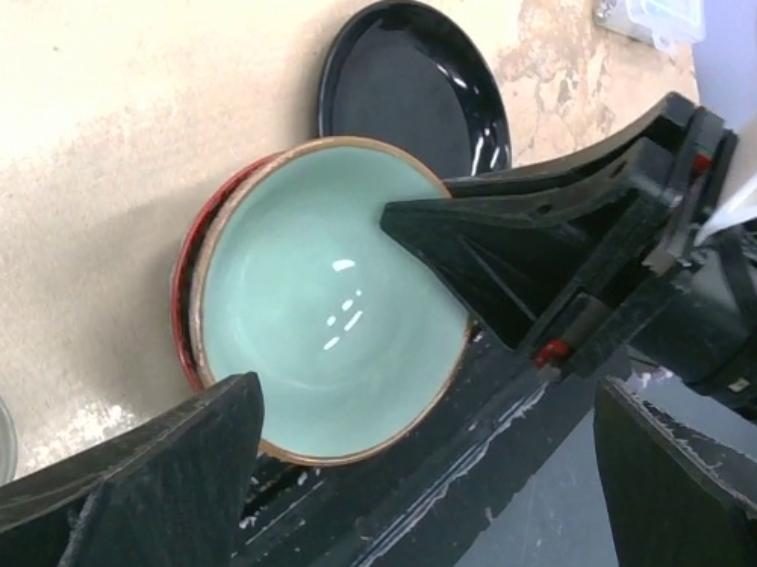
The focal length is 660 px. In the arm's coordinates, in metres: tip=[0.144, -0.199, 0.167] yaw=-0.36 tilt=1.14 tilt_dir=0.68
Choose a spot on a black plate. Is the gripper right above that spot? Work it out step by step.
Black plate: at (411, 97)
Where the gripper would land: (130, 354)
Gap right in the image ≈ 0.143 m
Gap up in the image ≈ 0.138 m
Image right, in the arm's axes = (cos(yaw), sin(yaw)) = (cos(-0.36), sin(-0.36)) = (0.936, -0.352)
Image up, in the arm's axes = (-sin(yaw), cos(yaw)) = (0.352, 0.936)
Move = gap right × image right + gap up × image up = 0.143 × (0.936, -0.352) + 0.138 × (0.352, 0.936) = (0.182, 0.079) m
Target = tip + move = (0.144, -0.199) + (0.182, 0.079) = (0.326, -0.120) m
Distance to move = √(0.182² + 0.079²) = 0.198 m
Lined up (within 0.02 m)? 0.198 ≥ 0.02, so no
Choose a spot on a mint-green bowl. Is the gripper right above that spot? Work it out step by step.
Mint-green bowl: at (323, 309)
Where the gripper would land: (130, 354)
Gap right in the image ≈ 0.061 m
Gap up in the image ≈ 0.019 m
Image right, in the arm's axes = (cos(yaw), sin(yaw)) = (cos(-0.36), sin(-0.36)) = (0.936, -0.352)
Image up, in the arm's axes = (-sin(yaw), cos(yaw)) = (0.352, 0.936)
Move = gap right × image right + gap up × image up = 0.061 × (0.936, -0.352) + 0.019 × (0.352, 0.936) = (0.064, -0.004) m
Target = tip + move = (0.144, -0.199) + (0.064, -0.004) = (0.208, -0.203) m
Distance to move = √(0.064² + (-0.004)²) = 0.064 m
Lined up (within 0.02 m)? 0.064 ≥ 0.02, so no
